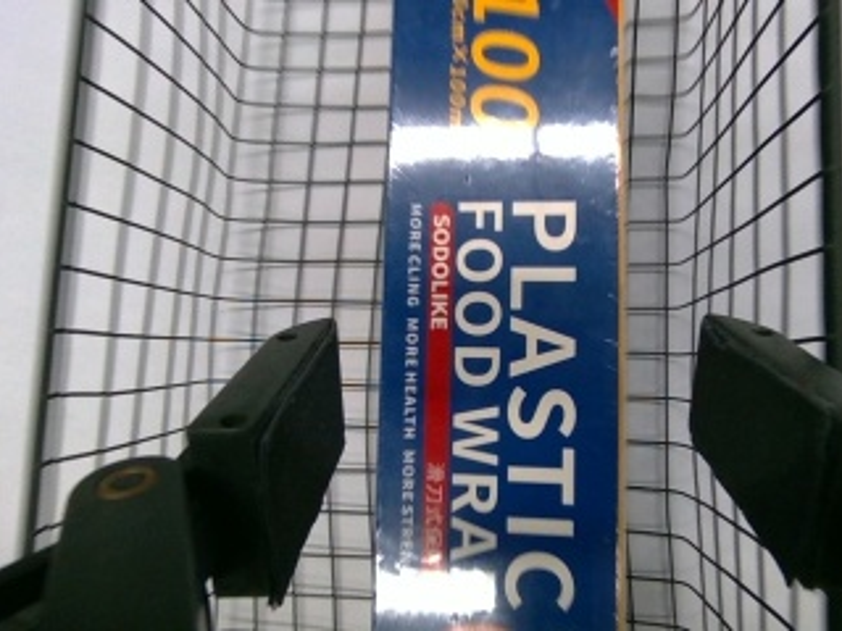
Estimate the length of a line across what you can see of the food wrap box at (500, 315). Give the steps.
Actual size ≈ 4.9 cm
Edges: (381, 312), (615, 318)
Size in the image = sqrt((615 - 381)^2 + (318 - 312)^2) = 234 px
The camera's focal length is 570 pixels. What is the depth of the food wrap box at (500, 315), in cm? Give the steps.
Depth = focal length * actual size / size in the image = 570 * 4.9 / 234 = 11.9 cm
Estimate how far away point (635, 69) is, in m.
0.182
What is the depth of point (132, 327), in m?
0.196
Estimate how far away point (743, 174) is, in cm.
17.6
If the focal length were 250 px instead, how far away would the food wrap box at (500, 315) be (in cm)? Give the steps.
Depth = focal length * actual size / size in the image = 250 * 4.9 / 234 = 5.2 cm
